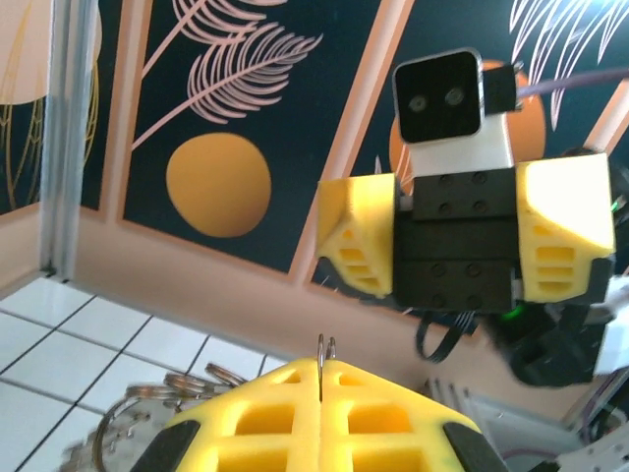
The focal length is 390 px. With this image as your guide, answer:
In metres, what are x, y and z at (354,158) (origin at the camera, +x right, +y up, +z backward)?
(0.065, 0.124, -0.607)

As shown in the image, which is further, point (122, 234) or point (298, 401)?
point (122, 234)

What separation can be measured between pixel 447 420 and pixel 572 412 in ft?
2.841

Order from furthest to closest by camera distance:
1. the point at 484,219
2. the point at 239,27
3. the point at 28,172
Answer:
the point at 28,172
the point at 239,27
the point at 484,219

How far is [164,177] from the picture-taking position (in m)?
0.648

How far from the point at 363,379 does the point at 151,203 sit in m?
0.659

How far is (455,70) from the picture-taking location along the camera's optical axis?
0.192 m

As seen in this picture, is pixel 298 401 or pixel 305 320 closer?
pixel 298 401

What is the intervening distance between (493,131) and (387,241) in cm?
8.3

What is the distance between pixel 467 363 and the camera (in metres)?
0.720

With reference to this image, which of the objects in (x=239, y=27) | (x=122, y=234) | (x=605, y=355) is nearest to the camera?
(x=605, y=355)

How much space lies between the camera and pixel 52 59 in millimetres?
559

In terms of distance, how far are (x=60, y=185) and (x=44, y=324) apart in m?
0.231

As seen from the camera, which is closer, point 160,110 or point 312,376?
point 312,376

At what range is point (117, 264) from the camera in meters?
0.712

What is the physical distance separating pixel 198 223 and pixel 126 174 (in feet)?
0.470

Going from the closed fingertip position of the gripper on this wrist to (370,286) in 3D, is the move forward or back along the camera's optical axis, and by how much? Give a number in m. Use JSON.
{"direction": "forward", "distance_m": 0.079}

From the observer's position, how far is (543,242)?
118mm

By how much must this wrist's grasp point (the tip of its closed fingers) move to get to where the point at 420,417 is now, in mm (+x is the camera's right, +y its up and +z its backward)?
(17, 4, 28)

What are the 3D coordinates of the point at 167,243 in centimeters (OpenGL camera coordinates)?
(-25.8, -0.9, -69.0)

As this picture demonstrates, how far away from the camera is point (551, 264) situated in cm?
12.6

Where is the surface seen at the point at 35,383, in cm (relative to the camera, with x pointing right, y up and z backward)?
(-34.1, -17.8, -47.4)

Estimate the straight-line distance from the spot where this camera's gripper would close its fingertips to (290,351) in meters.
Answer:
0.667

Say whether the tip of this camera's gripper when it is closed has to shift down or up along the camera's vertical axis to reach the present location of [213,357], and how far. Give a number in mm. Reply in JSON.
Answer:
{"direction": "down", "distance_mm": 153}

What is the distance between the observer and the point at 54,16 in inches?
21.17

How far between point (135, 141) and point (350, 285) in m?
0.575

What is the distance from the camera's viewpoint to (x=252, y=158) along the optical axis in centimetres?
62.3
